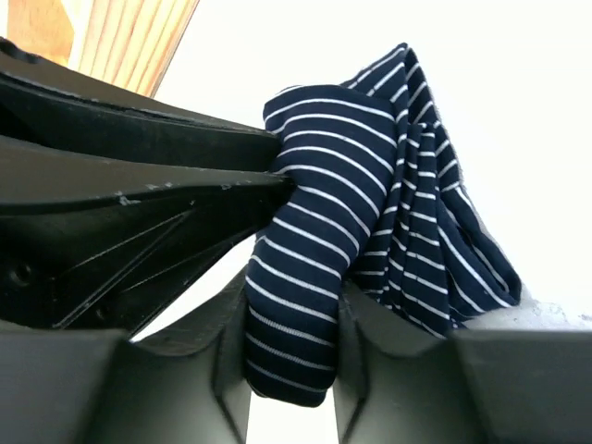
1. So how far away from us is the point at (99, 196) in this picture?
8 centimetres.
2. What's the depth to the point at (273, 278)?
12 centimetres.
3. How far off is the point at (104, 222) from whoever took this picture?
10 centimetres.
4. I'm checking: the point at (573, 67) further than 6 centimetres from the camera?
Yes.
5. Is the point at (56, 218) farther from the camera than the point at (305, 67), or is it the other way around?
The point at (305, 67).
6. what is distance of the point at (360, 154) to the camera
12 centimetres.
